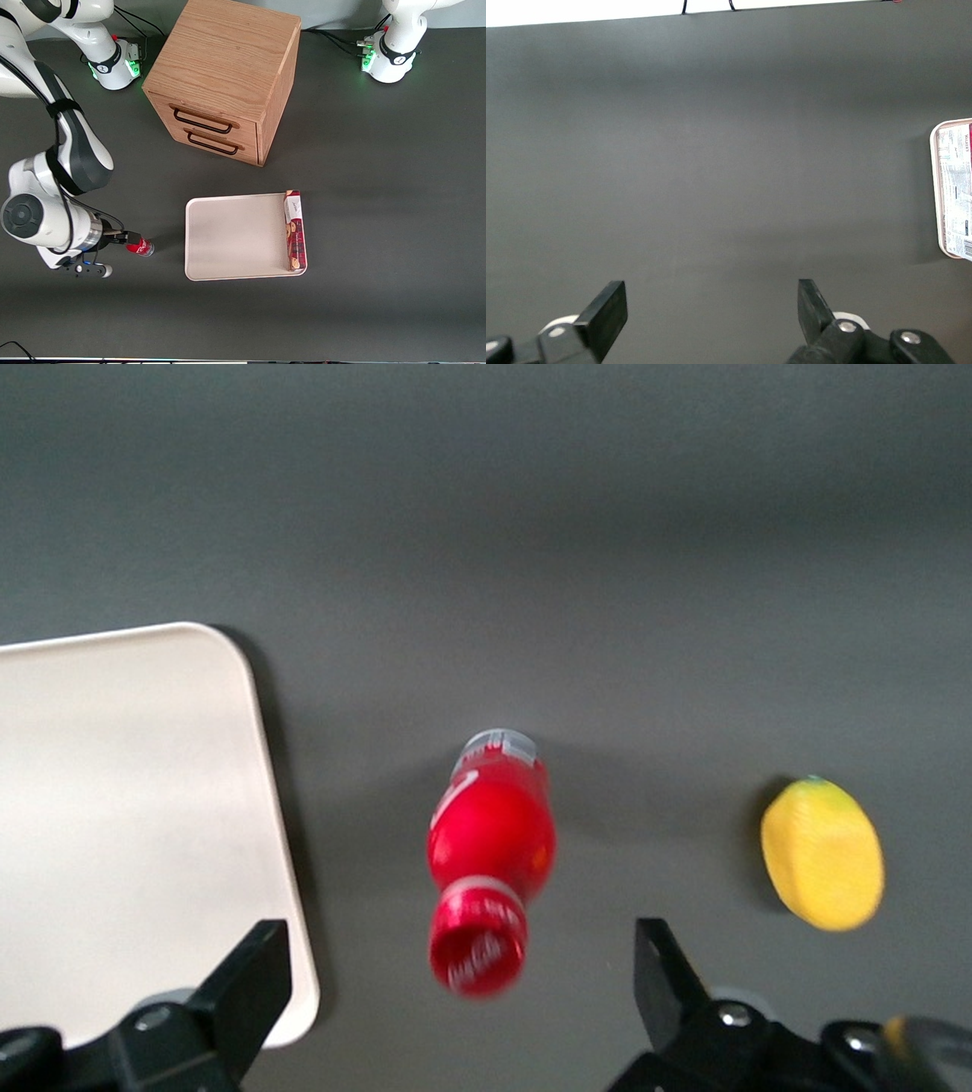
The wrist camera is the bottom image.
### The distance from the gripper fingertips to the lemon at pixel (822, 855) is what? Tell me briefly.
The gap from the gripper tips to the lemon at pixel (822, 855) is around 22.2 cm.

